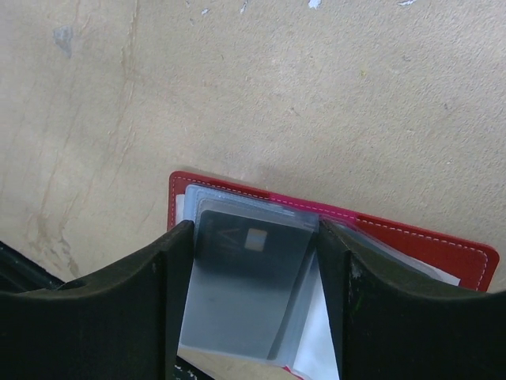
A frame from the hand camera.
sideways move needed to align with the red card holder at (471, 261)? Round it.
9 centimeters to the right

